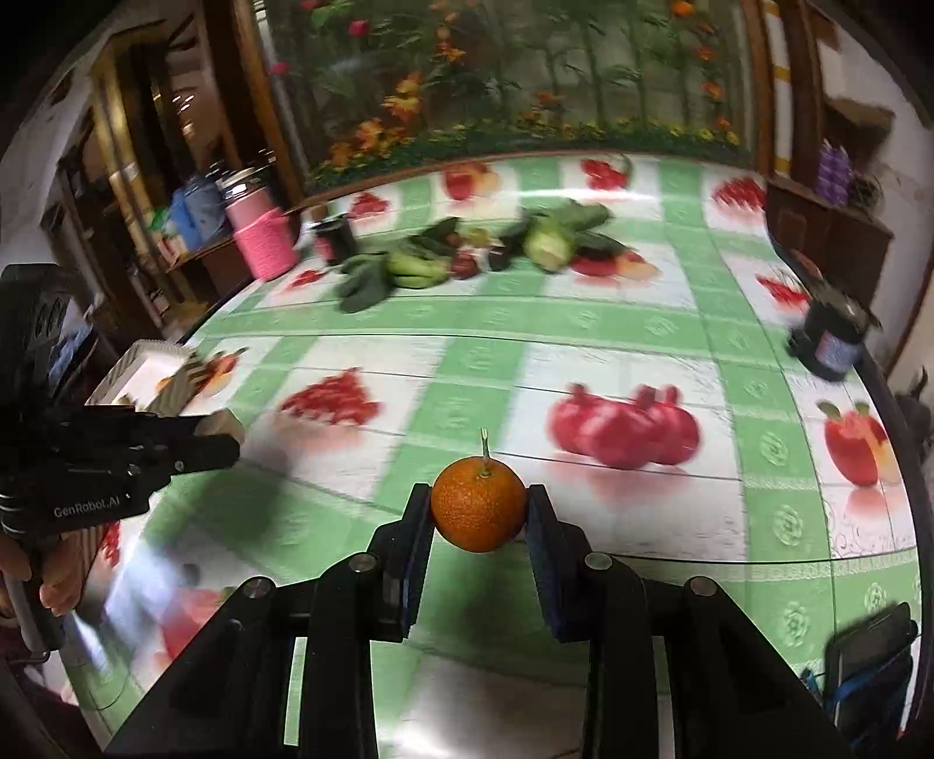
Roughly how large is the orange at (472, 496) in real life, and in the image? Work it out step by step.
True span ≈ 2.9 cm
Edge pixels: (450, 465), (505, 542)
Span in the image = √((505 − 450)² + (542 − 465)²) = 95 px
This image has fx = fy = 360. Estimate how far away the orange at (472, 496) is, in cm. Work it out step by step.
Distance = focal length × true span ÷ span in the image = 360 × 2.9 ÷ 95 = 11.0 cm
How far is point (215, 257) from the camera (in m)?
1.248
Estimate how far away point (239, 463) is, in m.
0.217
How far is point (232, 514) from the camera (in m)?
0.186
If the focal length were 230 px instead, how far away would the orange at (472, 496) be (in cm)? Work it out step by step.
Distance = focal length × true span ÷ span in the image = 230 × 2.9 ÷ 95 = 7.0 cm
